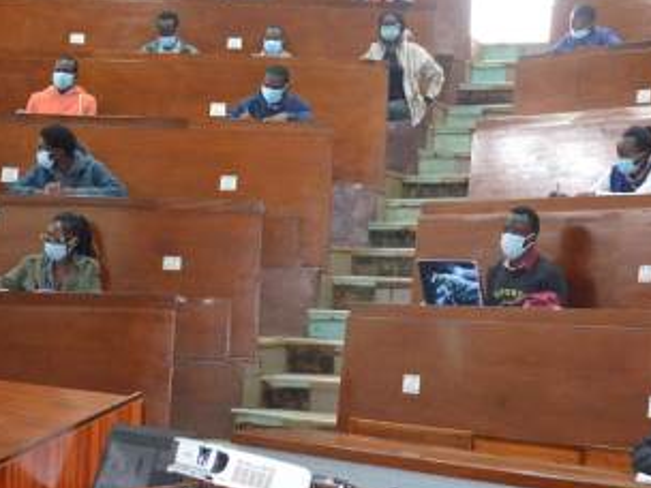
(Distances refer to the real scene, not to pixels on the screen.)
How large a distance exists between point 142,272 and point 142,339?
0.75 metres

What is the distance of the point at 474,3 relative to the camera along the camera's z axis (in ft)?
34.8

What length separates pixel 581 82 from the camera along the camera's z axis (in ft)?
22.2

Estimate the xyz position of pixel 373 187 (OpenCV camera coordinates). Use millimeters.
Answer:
(223, -261, 6680)

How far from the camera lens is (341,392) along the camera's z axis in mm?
4779

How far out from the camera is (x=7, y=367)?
4897 mm

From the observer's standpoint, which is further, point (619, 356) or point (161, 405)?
point (161, 405)

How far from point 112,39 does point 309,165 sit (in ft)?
8.33

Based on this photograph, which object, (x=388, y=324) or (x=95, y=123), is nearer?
(x=388, y=324)

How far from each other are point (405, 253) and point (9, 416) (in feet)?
11.6

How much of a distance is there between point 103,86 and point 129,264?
6.32 ft

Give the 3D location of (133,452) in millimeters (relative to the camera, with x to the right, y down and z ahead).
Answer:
(-304, 332, 2384)

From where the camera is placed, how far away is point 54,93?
7005 millimetres

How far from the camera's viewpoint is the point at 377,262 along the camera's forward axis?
6384mm

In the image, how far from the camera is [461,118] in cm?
790

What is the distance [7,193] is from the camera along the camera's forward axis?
5.91m

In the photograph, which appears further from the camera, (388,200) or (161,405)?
(388,200)

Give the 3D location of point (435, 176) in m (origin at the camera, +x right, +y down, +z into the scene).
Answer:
(0.55, -0.34, 7.25)

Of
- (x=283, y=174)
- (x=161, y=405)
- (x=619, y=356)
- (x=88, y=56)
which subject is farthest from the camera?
(x=88, y=56)

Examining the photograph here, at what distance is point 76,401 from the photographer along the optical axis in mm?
2860

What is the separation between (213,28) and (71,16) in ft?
2.64

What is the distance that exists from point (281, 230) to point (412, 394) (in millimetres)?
1526

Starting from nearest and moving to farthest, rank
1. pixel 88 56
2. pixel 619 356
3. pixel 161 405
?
pixel 619 356
pixel 161 405
pixel 88 56
